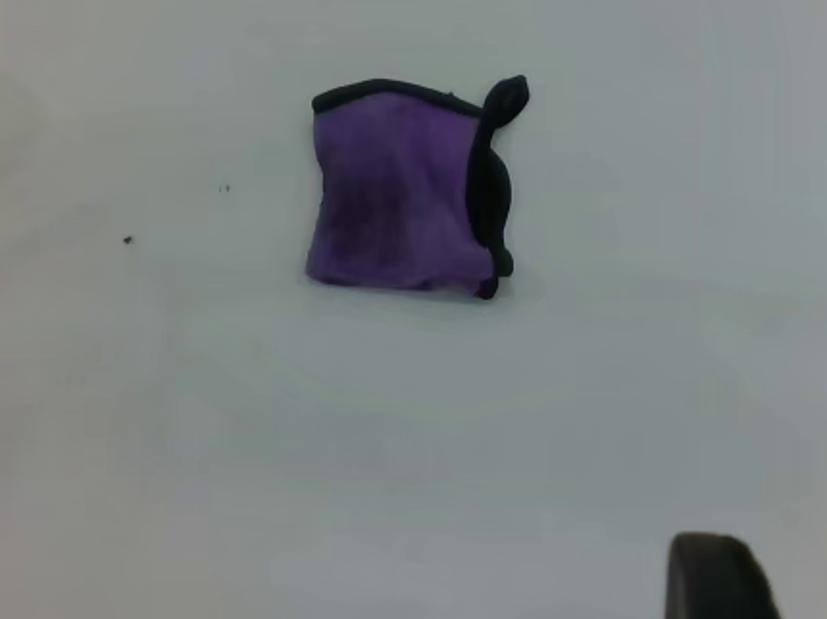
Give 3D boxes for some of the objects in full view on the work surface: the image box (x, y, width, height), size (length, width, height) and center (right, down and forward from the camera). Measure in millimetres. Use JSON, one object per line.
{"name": "purple cloth", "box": [308, 77, 219, 221], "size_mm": [116, 103, 20], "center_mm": [-1, -63, 580]}

